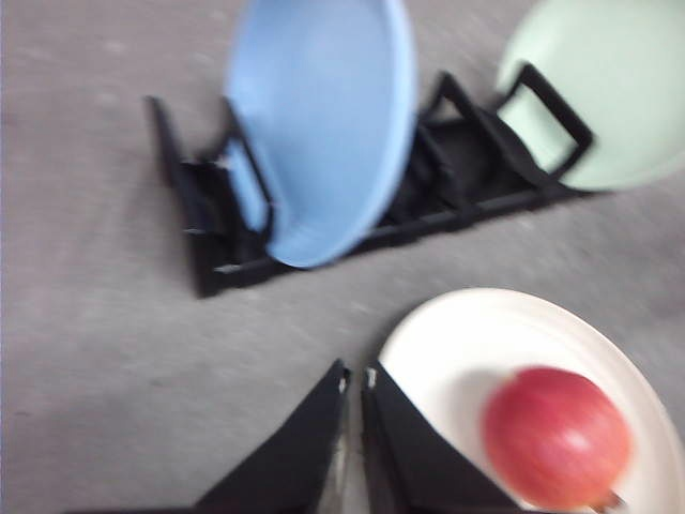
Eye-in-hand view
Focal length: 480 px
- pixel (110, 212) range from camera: 37 cm.
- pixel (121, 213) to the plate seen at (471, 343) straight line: 28 cm.
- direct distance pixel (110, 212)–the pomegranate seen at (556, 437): 34 cm.
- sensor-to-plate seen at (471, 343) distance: 36 cm.
